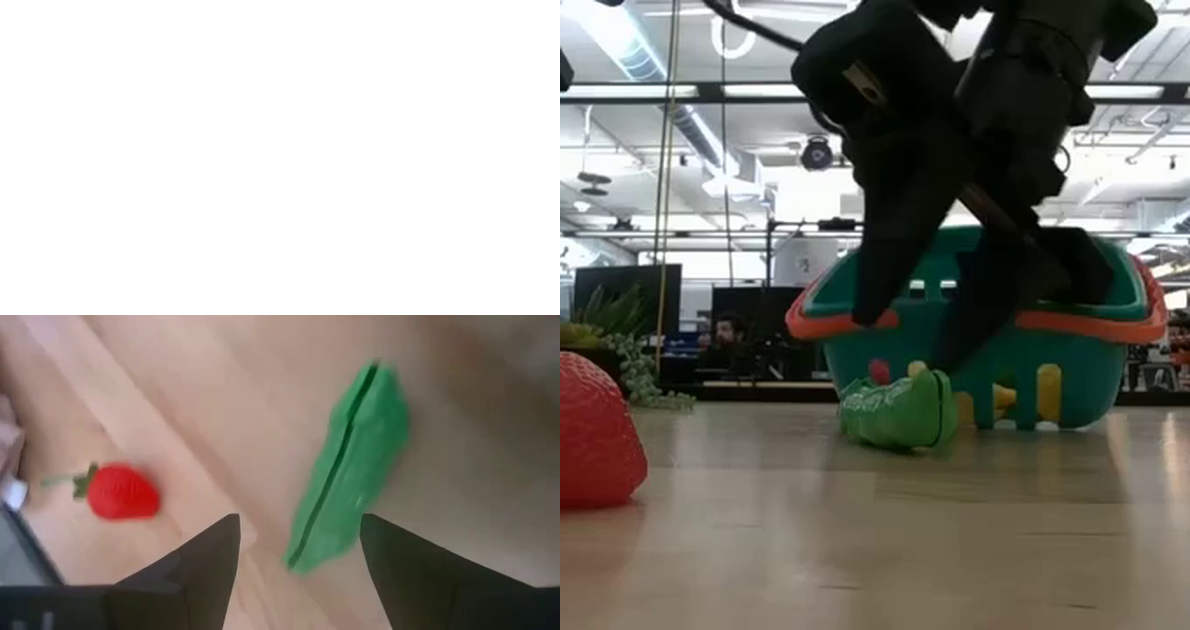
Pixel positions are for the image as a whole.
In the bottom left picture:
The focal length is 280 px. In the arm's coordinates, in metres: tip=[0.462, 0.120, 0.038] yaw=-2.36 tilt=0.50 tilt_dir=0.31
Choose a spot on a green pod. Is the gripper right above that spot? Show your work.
Green pod: at (350, 464)
Where the gripper would land: (318, 512)
Offset right in the picture ≈ 0.013 m
Offset up in the picture ≈ 0.021 m
Picture right, in the arm's axes = (cos(yaw), sin(yaw)) = (cos(-2.36), sin(-2.36)) = (-0.710, -0.704)
Picture up, in the arm's axes = (-sin(yaw), cos(yaw)) = (0.704, -0.710)
Move = offset right × picture right + offset up × picture up = 0.013 × (-0.710, -0.704) + 0.021 × (0.704, -0.710) = (0.006, -0.024) m
New position = tip + move = (0.462, 0.120) + (0.006, -0.024) = (0.468, 0.096) m
Distance to move = √(0.006² + (-0.024)²) = 0.025 m
Lined up (within 0.02 m)? 0.025 ≥ 0.02, so no
